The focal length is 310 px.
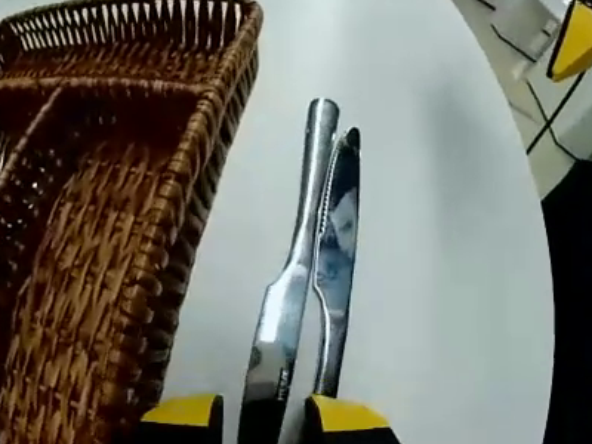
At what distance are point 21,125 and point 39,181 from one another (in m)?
0.063

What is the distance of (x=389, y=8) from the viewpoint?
0.970 feet

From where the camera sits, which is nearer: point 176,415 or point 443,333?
point 176,415

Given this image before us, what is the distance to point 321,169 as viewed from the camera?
165 millimetres

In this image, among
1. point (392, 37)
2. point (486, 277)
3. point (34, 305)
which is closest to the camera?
point (34, 305)

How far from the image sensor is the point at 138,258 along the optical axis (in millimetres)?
81

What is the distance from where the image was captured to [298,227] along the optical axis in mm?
148

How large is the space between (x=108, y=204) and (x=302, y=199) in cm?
9.7

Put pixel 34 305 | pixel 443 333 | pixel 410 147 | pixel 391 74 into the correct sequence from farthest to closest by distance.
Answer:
pixel 391 74, pixel 410 147, pixel 443 333, pixel 34 305

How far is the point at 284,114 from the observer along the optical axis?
0.592 feet

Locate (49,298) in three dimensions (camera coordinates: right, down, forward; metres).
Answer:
(-0.113, 0.033, 0.108)

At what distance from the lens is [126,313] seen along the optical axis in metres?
0.074

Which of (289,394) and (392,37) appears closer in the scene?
(289,394)

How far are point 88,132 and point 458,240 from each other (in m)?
0.217

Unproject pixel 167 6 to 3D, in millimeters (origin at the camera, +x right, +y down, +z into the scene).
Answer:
(-81, -148, 161)

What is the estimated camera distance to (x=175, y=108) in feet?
0.410

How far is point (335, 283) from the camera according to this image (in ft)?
0.450

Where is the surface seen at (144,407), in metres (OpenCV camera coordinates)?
(-0.052, 0.064, 0.085)

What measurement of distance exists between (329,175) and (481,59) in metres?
0.300

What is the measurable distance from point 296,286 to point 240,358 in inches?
1.57

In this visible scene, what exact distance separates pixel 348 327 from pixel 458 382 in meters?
0.070

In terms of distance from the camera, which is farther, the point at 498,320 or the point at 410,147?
the point at 410,147

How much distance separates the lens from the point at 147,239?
0.084 meters
